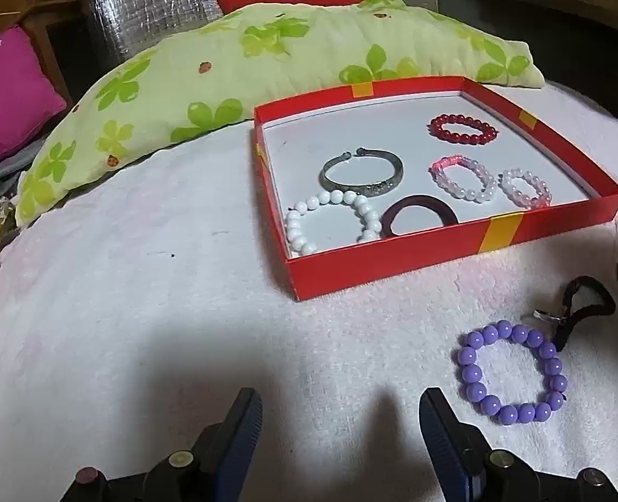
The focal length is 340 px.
Q1. The point at <598, 348> is how far from the camera?
A1. 5 inches

Q2. Where in the image do you see the shallow red box, and how far from the camera (in inches)?
A2. <447, 254>, 7 inches

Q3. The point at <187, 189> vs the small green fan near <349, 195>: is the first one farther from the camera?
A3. I'd need a view that shows the small green fan, and this one doesn't.

Q4. How far is the point at <512, 380> away from the green floral pillow near <251, 61>?
A4. 17 inches

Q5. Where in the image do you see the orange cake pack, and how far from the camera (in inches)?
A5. I can't find the orange cake pack in this picture.

